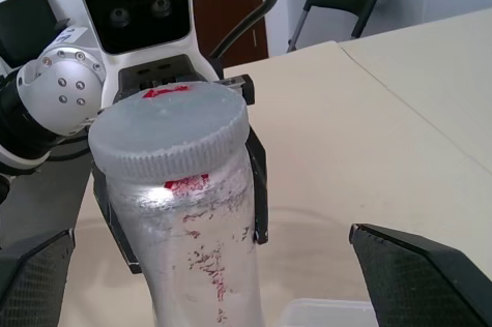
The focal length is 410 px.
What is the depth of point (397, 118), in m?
0.466
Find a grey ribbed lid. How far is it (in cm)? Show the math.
Location: (143, 143)
Edge pixels: (91, 151), (246, 115)
Size in the image = √((246 - 91)² + (151 - 115)²) = 159 px
Physical size ≈ 4.5 cm
Depth = focal length · physical size / size in the image = 410 · 4.5 / 159 = 11.6 cm
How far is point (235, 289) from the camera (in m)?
0.135
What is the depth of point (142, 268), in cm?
13.4
